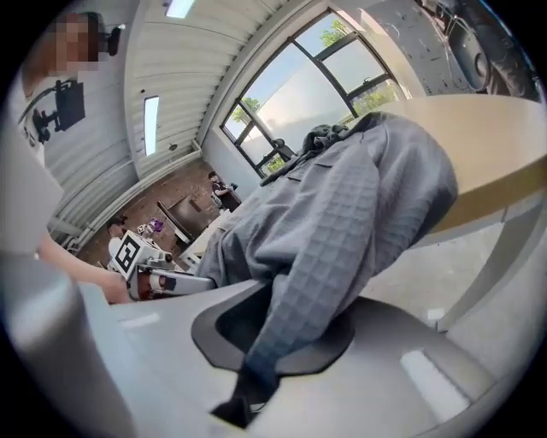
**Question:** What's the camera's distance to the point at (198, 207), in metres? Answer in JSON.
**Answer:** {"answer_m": 1.50}

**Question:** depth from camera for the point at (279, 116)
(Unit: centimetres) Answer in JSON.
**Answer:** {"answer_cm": 223}

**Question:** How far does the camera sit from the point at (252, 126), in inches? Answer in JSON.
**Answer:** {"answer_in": 100}

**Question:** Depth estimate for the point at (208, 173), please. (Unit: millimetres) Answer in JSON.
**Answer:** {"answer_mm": 3461}

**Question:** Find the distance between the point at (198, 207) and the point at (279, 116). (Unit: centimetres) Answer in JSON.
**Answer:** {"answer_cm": 228}

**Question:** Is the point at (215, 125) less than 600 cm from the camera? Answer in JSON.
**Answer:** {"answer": true}

